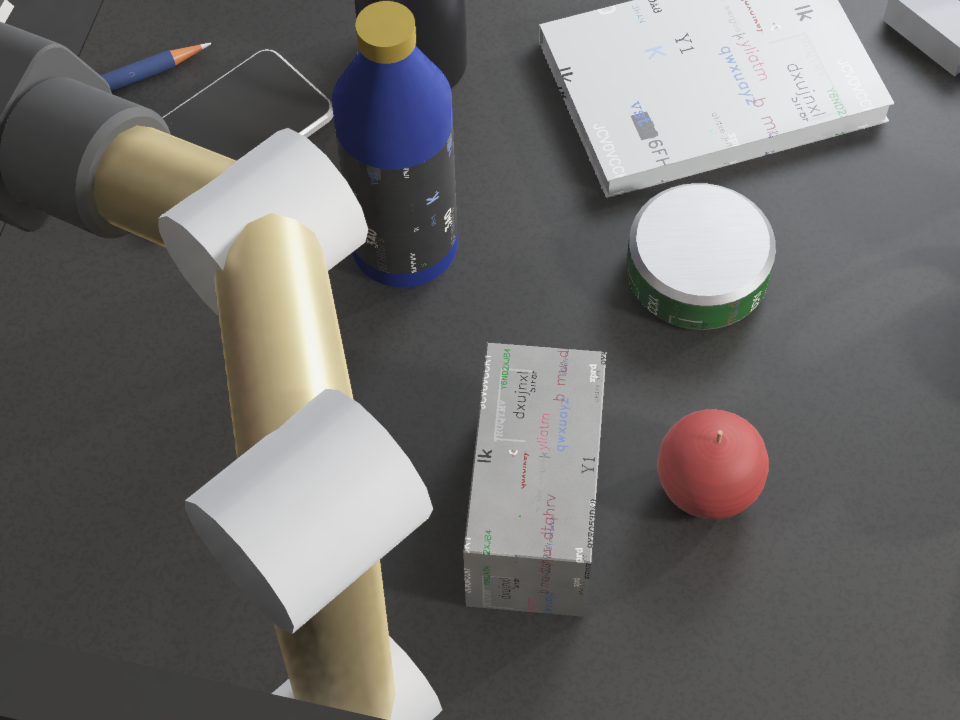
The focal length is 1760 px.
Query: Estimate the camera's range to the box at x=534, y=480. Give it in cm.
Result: 90.1 centimeters.
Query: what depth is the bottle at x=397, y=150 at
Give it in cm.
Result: 92.8 centimeters.
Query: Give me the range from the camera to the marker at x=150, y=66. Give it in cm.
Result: Depth: 111.8 centimeters.
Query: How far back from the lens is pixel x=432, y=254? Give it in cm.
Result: The camera is 102.5 centimeters from pixel x=432, y=254.
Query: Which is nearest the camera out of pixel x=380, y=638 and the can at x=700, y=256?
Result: Pixel x=380, y=638 is in front.
